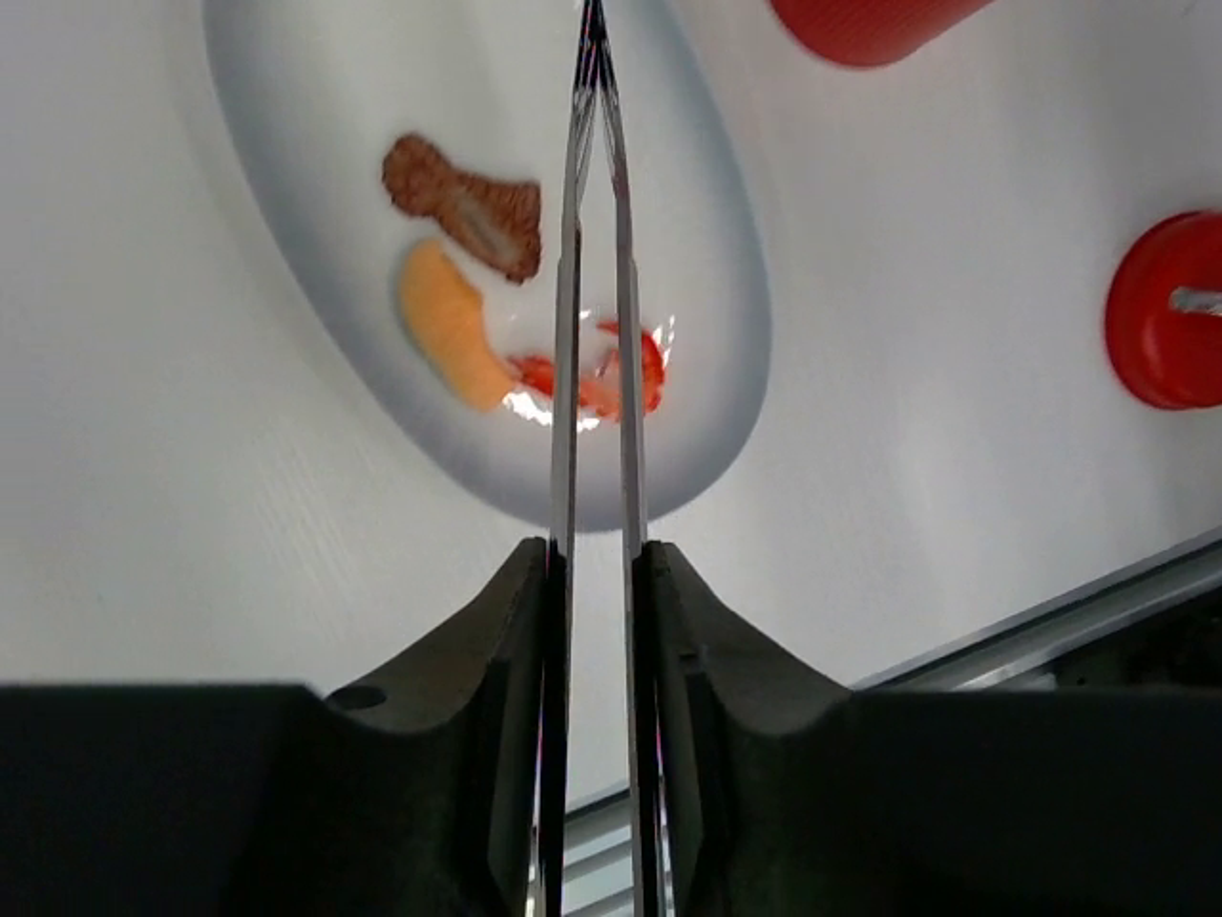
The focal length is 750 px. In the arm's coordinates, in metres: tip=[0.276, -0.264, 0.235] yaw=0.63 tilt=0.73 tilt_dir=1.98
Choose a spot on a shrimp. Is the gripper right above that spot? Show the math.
Shrimp: at (537, 371)
Spot straight below the gripper: (522, 439)
Gap right in the picture ≈ 0.007 m
Gap up in the picture ≈ 0.031 m
Picture right, in the arm's axes = (cos(yaw), sin(yaw)) = (cos(0.63), sin(0.63)) = (0.808, 0.589)
Picture up, in the arm's axes = (-sin(yaw), cos(yaw)) = (-0.589, 0.808)
Move = gap right × picture right + gap up × picture up = 0.007 × (0.808, 0.589) + 0.031 × (-0.589, 0.808) = (-0.013, 0.029) m
Target = tip + move = (0.276, -0.264) + (-0.013, 0.029) = (0.263, -0.235) m
Length of the move = √((-0.013)² + 0.029²) = 0.032 m
Lined up (within 0.02 m)? 0.032 ≥ 0.02, so no
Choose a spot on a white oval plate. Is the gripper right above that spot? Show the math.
White oval plate: at (325, 81)
Spot straight below the gripper: (522, 439)
Gap right in the picture ≈ -0.083 m
Gap up in the picture ≈ 0.154 m
Picture right, in the arm's axes = (cos(yaw), sin(yaw)) = (cos(0.63), sin(0.63)) = (0.808, 0.589)
Picture up, in the arm's axes = (-sin(yaw), cos(yaw)) = (-0.589, 0.808)
Move = gap right × picture right + gap up × picture up = -0.083 × (0.808, 0.589) + 0.154 × (-0.589, 0.808) = (-0.158, 0.076) m
Target = tip + move = (0.276, -0.264) + (-0.158, 0.076) = (0.118, -0.188) m
Length of the move = √((-0.158)² + 0.076²) = 0.175 m
Lined up (within 0.02 m)? 0.175 ≥ 0.02, so no
